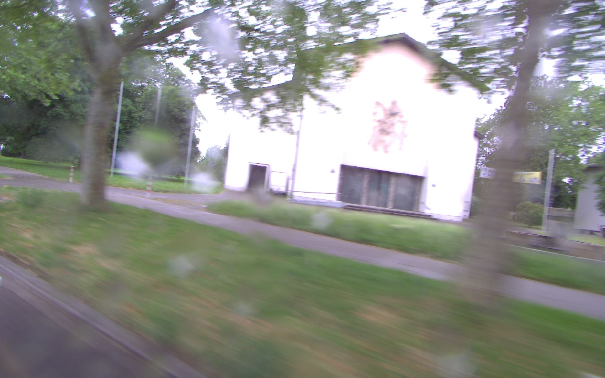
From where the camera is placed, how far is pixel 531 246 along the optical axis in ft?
36.2

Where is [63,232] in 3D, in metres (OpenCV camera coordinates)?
(-4.73, 0.83, 6.27)

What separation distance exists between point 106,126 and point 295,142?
2261 cm

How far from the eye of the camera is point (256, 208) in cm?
1362

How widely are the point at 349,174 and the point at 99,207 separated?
2226 cm

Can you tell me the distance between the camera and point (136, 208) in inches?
412

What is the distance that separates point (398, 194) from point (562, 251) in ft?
61.7

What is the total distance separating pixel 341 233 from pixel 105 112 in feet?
23.6

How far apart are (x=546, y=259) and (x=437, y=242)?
2.82 metres

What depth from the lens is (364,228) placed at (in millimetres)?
10344

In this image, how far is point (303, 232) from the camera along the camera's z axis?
10232mm

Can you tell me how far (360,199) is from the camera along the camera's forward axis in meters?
28.5

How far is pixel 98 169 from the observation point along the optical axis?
8.17 meters

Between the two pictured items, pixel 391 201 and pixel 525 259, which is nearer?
pixel 525 259

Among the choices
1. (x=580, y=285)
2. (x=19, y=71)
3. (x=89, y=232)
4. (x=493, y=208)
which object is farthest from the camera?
(x=19, y=71)

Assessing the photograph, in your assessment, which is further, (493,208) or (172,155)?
(172,155)

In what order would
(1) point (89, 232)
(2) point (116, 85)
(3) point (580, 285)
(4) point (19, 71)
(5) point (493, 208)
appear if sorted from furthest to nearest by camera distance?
(4) point (19, 71)
(2) point (116, 85)
(3) point (580, 285)
(1) point (89, 232)
(5) point (493, 208)

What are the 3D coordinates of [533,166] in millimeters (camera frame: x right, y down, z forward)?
(2466, -230, 3430)

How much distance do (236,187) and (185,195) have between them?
13.5 m

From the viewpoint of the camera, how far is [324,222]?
11073mm

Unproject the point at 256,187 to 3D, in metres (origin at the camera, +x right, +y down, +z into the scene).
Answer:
(-4.93, -0.11, 34.04)

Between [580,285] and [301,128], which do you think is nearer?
[580,285]

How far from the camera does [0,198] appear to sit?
9.73 meters
